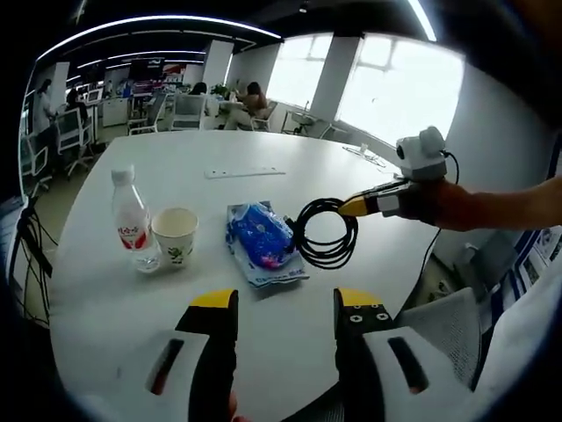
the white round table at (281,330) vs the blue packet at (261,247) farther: The blue packet.
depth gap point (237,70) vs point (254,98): 87.0 inches.
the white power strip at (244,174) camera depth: 23.3 inches.
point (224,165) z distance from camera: 24.0 inches.
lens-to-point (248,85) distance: 99.0 inches.
